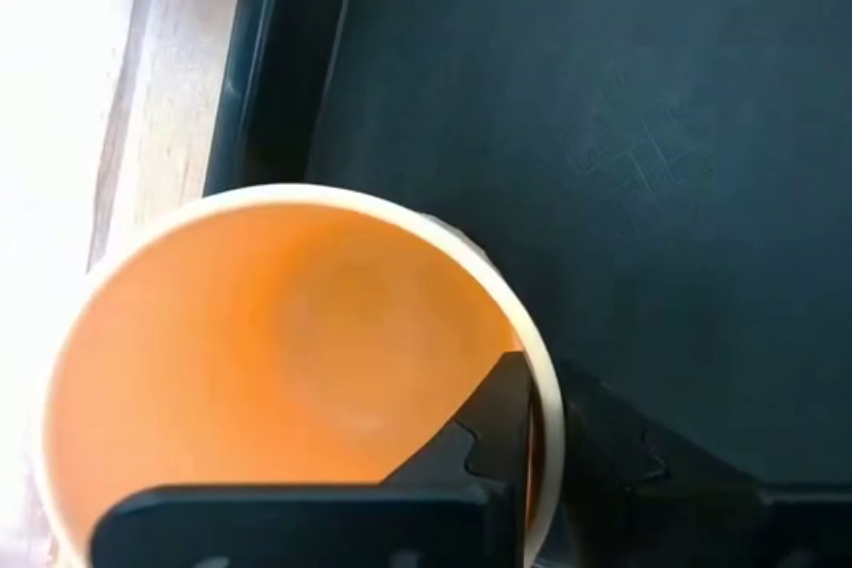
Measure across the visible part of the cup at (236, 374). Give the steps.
Actual span: about 8.7 cm
Edges: (51, 374), (553, 374)
Span in pixels = 553 - 51 = 502 px
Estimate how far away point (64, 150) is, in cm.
17.6
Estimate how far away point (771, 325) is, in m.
0.171
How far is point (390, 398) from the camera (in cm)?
15.5
